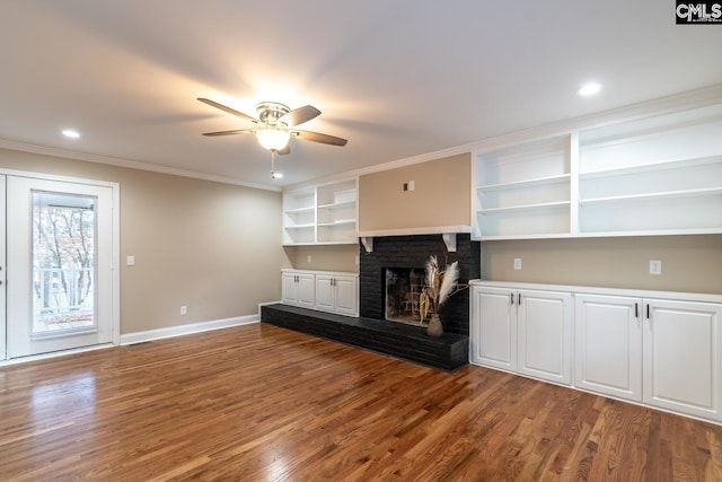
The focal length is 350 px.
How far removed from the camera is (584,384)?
10.4 ft

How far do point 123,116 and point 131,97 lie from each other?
0.53 metres

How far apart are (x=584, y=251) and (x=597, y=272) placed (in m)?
0.23

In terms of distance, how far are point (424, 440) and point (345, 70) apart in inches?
102

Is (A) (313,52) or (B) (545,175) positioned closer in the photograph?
(A) (313,52)

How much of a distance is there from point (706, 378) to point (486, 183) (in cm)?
255

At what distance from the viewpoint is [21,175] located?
4.02 meters

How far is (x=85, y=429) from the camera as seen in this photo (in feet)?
8.19

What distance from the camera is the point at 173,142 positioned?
396 centimetres

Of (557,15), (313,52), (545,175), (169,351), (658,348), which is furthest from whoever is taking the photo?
(169,351)

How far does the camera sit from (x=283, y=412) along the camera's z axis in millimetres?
2766

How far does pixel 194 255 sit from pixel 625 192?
562 cm

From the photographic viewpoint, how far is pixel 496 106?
2.98 metres

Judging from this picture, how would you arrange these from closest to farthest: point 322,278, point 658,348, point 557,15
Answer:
point 557,15 < point 658,348 < point 322,278

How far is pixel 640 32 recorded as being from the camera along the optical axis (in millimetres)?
1959

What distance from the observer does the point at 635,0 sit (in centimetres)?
171

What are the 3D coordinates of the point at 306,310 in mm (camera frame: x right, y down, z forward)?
(-909, 1162, 5746)

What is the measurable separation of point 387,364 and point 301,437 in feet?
5.50

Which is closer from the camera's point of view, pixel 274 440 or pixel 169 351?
pixel 274 440

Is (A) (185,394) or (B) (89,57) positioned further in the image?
(A) (185,394)

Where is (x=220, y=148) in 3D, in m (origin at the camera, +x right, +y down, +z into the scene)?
(-1.69, -1.11, 4.16)

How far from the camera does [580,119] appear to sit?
127 inches

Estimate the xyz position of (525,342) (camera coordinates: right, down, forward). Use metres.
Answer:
(1.68, 1.04, 3.53)
